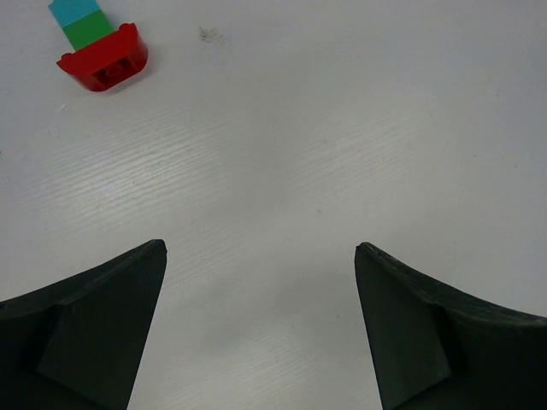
<question>Planning a pinch grasp: is the green brick seen at (90, 29) narrower than the 3 centimeters finger gap?
a) Yes
b) No</question>
<answer>a) Yes</answer>
<question>How far back from the lens is the green brick seen at (90, 29)?
a) 24.1 centimeters
b) 6.0 centimeters
c) 12.0 centimeters
d) 48.4 centimeters</question>
<answer>a) 24.1 centimeters</answer>
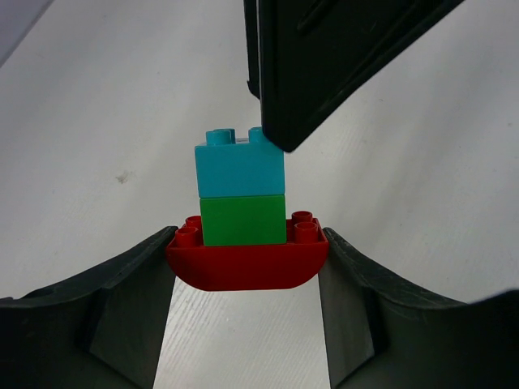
<question>How far back from the lens is the green brick seen at (251, 220)?
a) 5.0 centimeters
b) 7.6 centimeters
c) 11.5 centimeters</question>
<answer>c) 11.5 centimeters</answer>
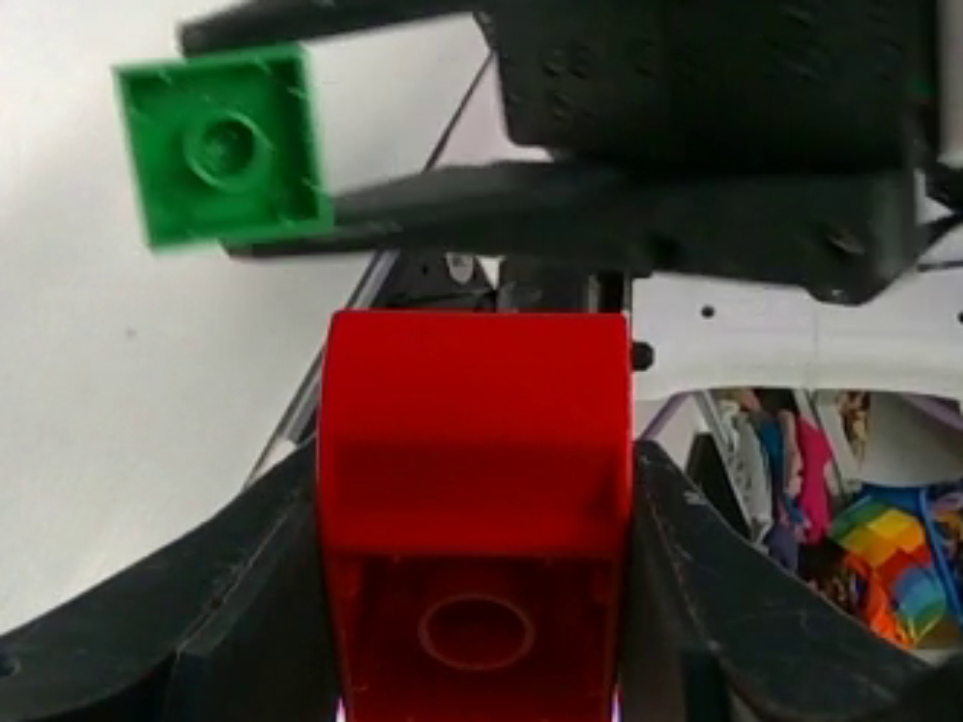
<question>How far back from the lens is the green brick seen at (224, 140)?
a) 9.9 centimeters
b) 71.2 centimeters
c) 19.2 centimeters
d) 36.9 centimeters</question>
<answer>c) 19.2 centimeters</answer>
